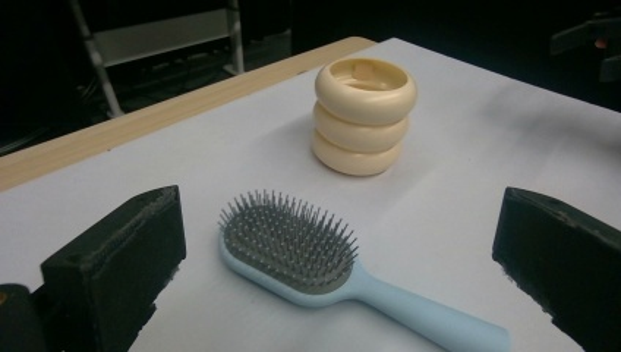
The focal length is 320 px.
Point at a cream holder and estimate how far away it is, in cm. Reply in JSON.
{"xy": [356, 106], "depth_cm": 29.1}
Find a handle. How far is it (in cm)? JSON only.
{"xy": [457, 332], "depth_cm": 21.1}
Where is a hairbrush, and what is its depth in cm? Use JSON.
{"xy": [287, 245], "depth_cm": 24.7}
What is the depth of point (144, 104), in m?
1.670
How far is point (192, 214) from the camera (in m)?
0.298
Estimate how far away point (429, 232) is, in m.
0.302
